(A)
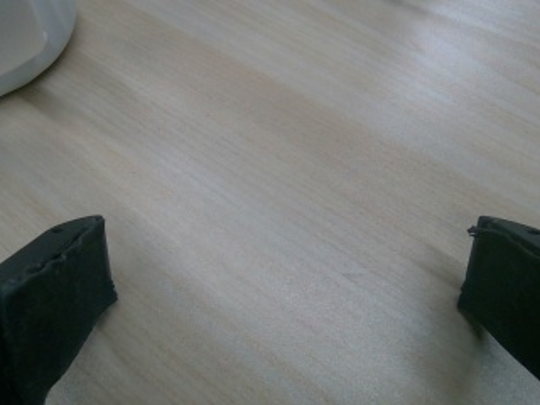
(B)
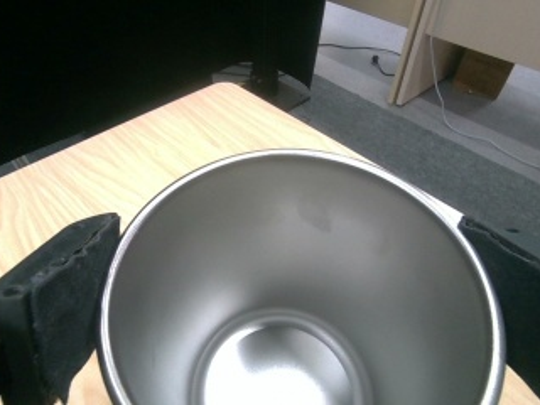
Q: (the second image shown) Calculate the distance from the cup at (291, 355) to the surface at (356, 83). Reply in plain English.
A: Straight line: 72.5 in.
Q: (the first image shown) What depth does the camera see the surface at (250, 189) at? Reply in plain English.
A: Maybe 4.3 in.
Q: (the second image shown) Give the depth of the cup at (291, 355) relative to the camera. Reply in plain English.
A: About 4.1 in from the camera.
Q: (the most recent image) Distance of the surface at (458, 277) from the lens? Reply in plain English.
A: Looks like 3.1 in.
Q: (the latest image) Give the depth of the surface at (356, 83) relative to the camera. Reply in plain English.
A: That's 70.4 in.
